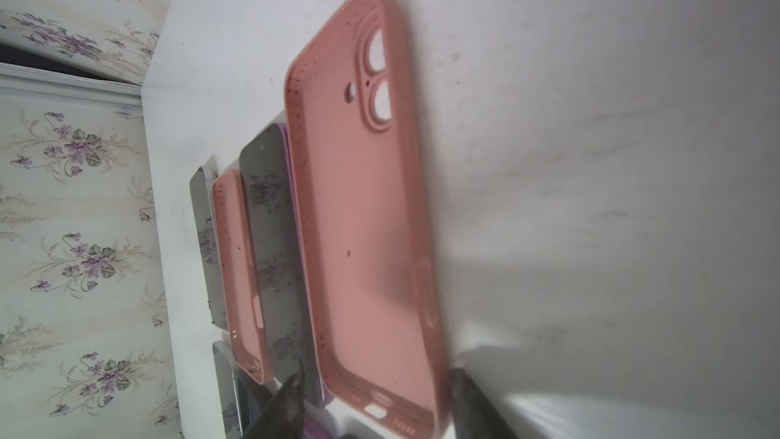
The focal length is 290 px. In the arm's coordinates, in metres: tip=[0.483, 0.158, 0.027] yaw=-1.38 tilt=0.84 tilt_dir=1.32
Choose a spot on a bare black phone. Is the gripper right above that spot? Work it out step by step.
Bare black phone: at (271, 237)
Where the gripper would land: (416, 361)
Offset right in the picture ≈ -0.110 m
Offset up in the picture ≈ 0.032 m
Picture right, in the arm's axes = (cos(yaw), sin(yaw)) = (cos(-1.38), sin(-1.38)) = (0.190, -0.982)
Picture up, in the arm's axes = (-sin(yaw), cos(yaw)) = (0.982, 0.190)
Move = offset right × picture right + offset up × picture up = -0.110 × (0.190, -0.982) + 0.032 × (0.982, 0.190) = (0.011, 0.114) m
New position = tip + move = (0.483, 0.158) + (0.011, 0.114) = (0.494, 0.272) m
Distance to move = √(0.011² + 0.114²) = 0.115 m
Lined up (within 0.02 m)? 0.115 ≥ 0.02, so no
